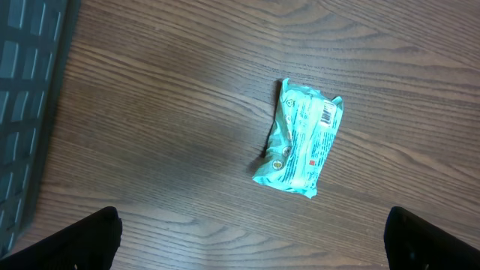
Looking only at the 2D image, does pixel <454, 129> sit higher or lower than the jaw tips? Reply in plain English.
Pixel <454, 129> is higher in the 2D image.

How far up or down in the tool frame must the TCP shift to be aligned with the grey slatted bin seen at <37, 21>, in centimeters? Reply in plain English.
The gripper's vertical error to the grey slatted bin seen at <37, 21>, expressed in its own frame, is 7.0 cm up.

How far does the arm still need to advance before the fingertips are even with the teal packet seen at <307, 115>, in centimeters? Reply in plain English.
The forward offset of the teal packet seen at <307, 115> from the gripper's fingertips along the tool axis is 18.1 cm.

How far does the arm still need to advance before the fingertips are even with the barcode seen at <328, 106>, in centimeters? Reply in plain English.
The forward offset of the barcode seen at <328, 106> from the gripper's fingertips along the tool axis is 19.0 cm.

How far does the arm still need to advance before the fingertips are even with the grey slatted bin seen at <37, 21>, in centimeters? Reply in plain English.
The forward offset of the grey slatted bin seen at <37, 21> from the gripper's fingertips along the tool axis is 13.8 cm.

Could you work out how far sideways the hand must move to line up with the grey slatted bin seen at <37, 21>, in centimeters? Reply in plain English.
For the fingers to line up with the grey slatted bin seen at <37, 21>, the hand should shift 15.9 cm left.

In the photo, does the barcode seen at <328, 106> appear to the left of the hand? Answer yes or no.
no

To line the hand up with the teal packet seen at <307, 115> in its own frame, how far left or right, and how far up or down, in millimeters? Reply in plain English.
Aligning the claw with the teal packet seen at <307, 115> in the gripper frame takes 74 mm right and 25 mm down.

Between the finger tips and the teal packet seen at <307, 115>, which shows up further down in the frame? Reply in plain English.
In the frame, the finger tips appear further down.

